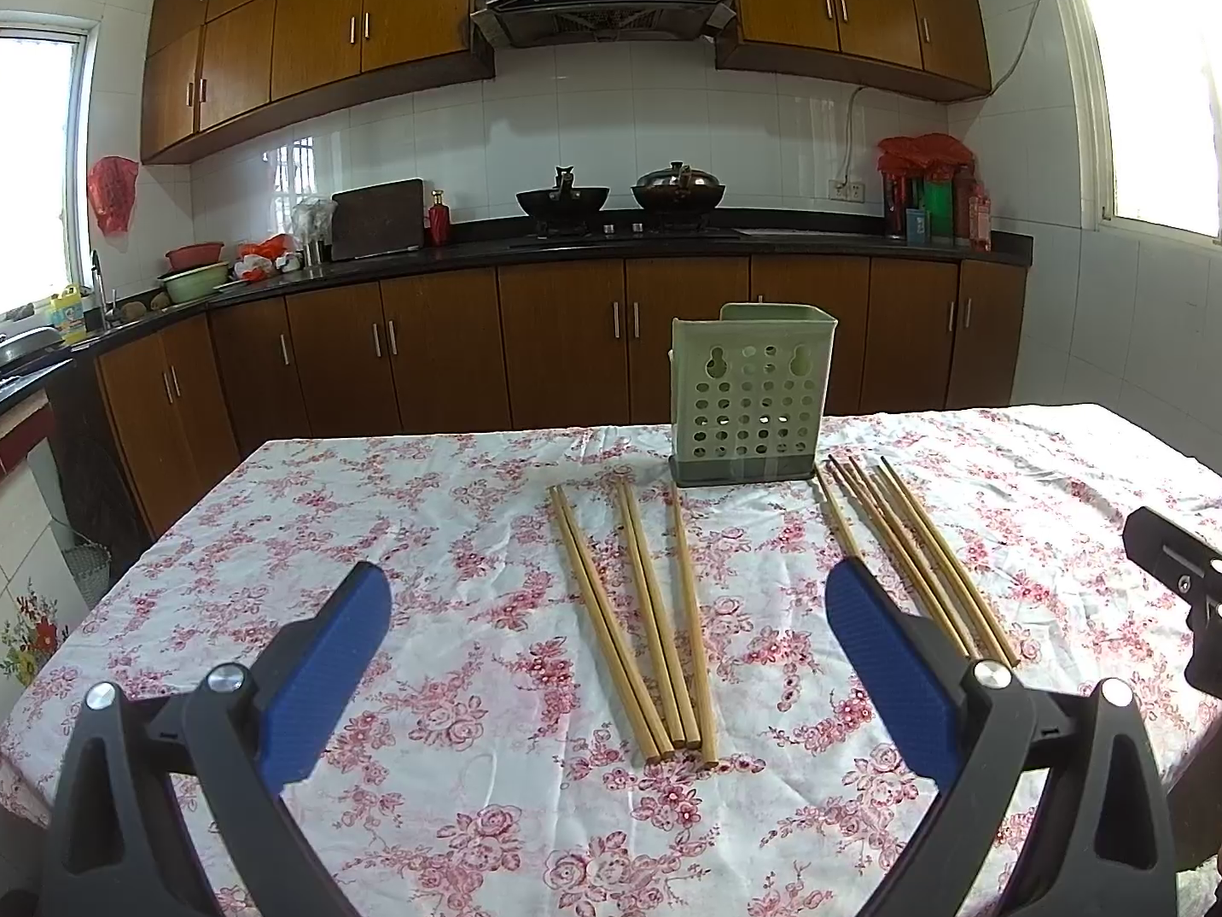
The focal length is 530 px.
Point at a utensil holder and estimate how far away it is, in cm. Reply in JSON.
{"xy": [749, 375], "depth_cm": 40.3}
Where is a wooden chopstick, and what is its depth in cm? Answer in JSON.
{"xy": [683, 706], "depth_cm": 22.7}
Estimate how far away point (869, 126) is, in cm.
180.4
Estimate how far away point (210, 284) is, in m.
1.71
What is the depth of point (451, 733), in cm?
21.5
